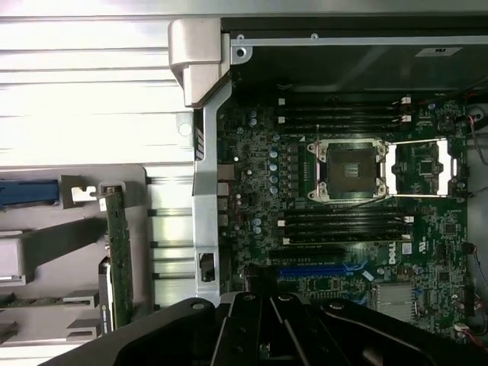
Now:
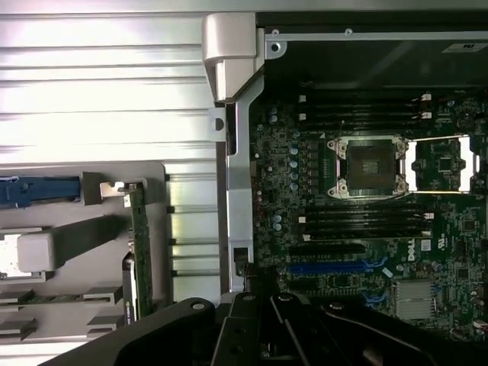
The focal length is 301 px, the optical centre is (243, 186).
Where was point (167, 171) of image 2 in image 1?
[148, 175]
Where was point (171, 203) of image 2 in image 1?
[153, 206]
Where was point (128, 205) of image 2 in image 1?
[104, 209]
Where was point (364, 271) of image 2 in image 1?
[345, 274]
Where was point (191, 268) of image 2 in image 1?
[172, 270]
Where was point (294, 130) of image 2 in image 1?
[274, 133]
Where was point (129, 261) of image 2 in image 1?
[105, 265]
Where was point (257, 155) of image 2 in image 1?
[236, 159]
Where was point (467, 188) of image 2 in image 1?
[445, 192]
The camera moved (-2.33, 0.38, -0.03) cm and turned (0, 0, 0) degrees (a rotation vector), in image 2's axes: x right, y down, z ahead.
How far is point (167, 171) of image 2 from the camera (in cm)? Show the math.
Same point in image 1: (148, 175)
Lens distortion: small
With the camera's turn undone = (148, 175) rotated by (0, 0, 0) degrees = (148, 175)
Disparity in x = 148 − 167 = -19 px
Pixels from centre = 148 − 243 = -95 px
Depth = (focal length × move right − pixels from centre × move ahead) / disparity = (301 × (-2.33) − (-95) × (-0.03)) / (-19) = (-701.33 − 2.85) / (-19) = -704.18 / (-19) = 37.1 cm
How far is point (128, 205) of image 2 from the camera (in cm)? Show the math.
Same point in image 1: (104, 209)
Lens distortion: small
With the camera's turn undone = (104, 209) rotated by (0, 0, 0) degrees = (104, 209)
Disparity in x = 104 − 128 = -24 px
Pixels from centre = 104 − 243 = -139 px
Depth = (focal length × move right − pixels from centre × move ahead) / disparity = (301 × (-2.33) − (-139) × (-0.03)) / (-24) = (-701.33 − 4.17) / (-24) = -705.5 / (-24) = 29.4 cm
